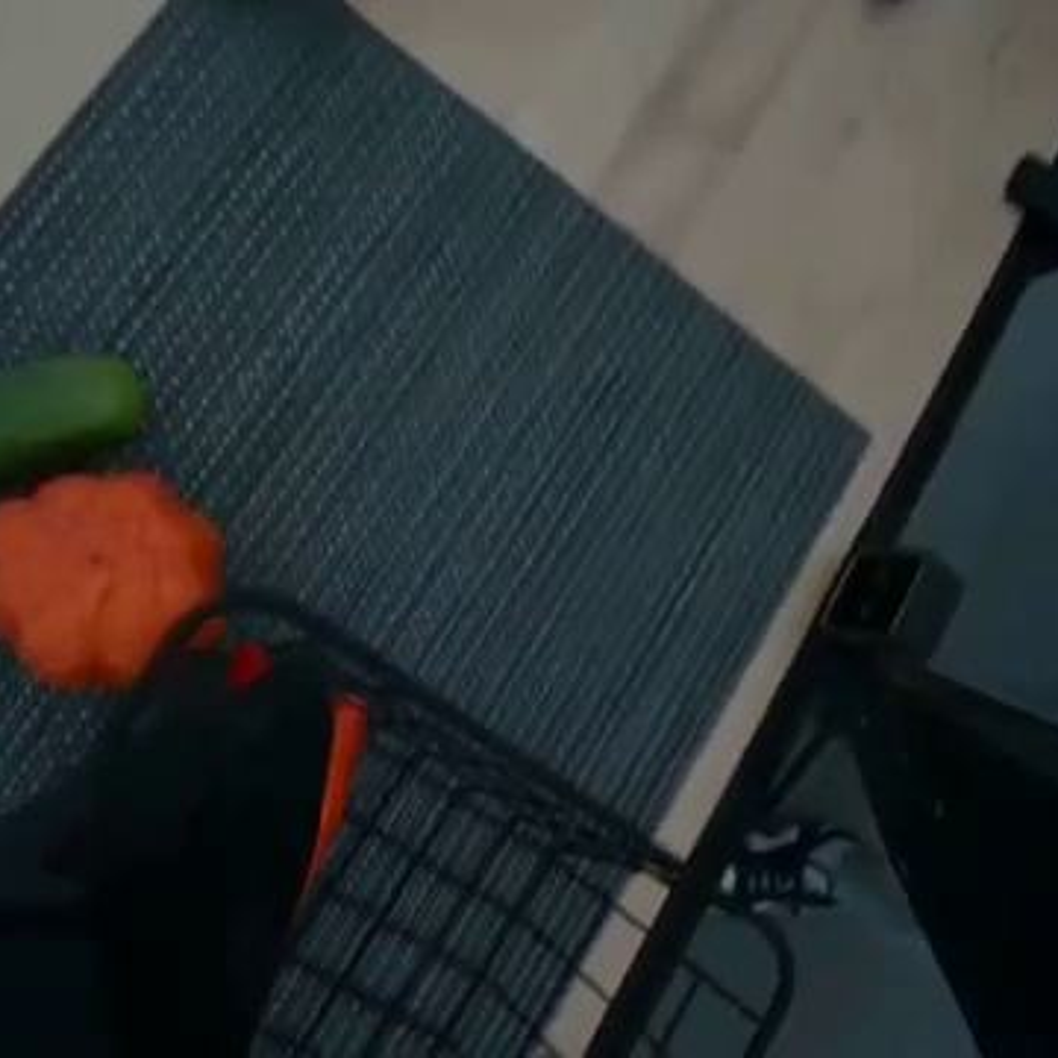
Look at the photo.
If this photo were cropped to just its right half, would most of the orange bumpy fruit at column 95, row 577 survive the crop?
=> No.
If the camera were level and pointing due south, would the orange bumpy fruit at column 95, row 577 be toward the west or east?
=> East.
